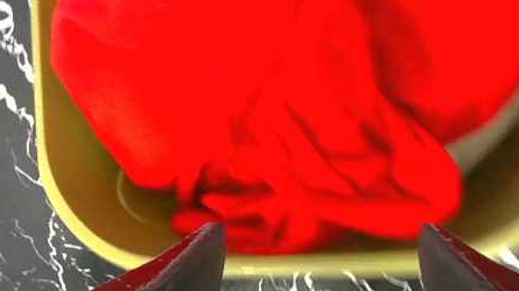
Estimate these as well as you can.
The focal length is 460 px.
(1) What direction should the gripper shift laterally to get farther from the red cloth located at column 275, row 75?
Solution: Right
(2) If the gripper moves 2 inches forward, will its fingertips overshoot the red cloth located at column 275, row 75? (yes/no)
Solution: No
